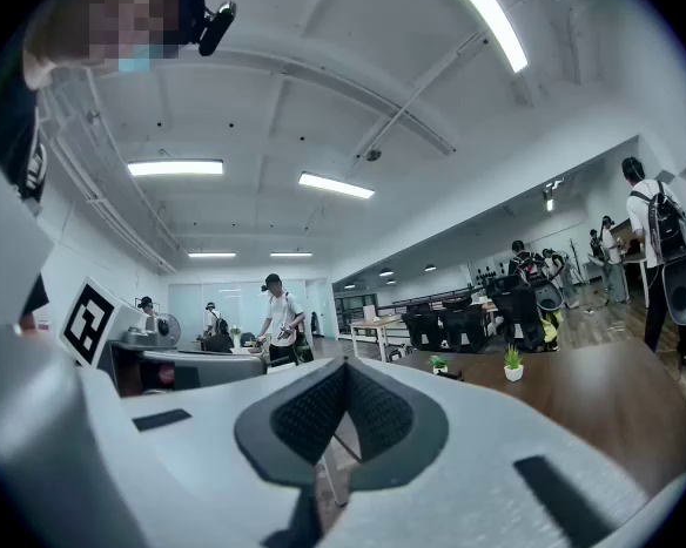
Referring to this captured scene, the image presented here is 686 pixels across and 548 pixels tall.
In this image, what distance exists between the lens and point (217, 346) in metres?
1.408

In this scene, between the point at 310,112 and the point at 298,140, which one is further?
the point at 298,140

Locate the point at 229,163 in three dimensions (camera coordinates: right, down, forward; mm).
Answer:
(-1996, -1931, 2498)

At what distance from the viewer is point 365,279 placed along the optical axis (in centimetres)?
604.7

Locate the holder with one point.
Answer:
[451, 376]

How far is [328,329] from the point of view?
6194mm

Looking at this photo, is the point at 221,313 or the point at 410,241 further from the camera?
the point at 221,313

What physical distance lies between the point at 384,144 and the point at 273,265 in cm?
484.7

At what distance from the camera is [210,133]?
1.805 metres

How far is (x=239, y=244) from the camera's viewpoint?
5447 mm

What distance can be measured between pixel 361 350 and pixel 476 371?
3977mm

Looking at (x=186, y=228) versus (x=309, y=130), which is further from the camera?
(x=186, y=228)

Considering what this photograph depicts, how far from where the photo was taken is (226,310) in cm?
489.6

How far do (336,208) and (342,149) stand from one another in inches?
73.72

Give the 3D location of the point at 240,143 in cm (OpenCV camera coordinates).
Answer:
(-161.6, -203.6, 216.8)

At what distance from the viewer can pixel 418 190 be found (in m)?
3.227

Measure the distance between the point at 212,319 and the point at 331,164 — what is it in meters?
4.331

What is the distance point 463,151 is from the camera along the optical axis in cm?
230.0
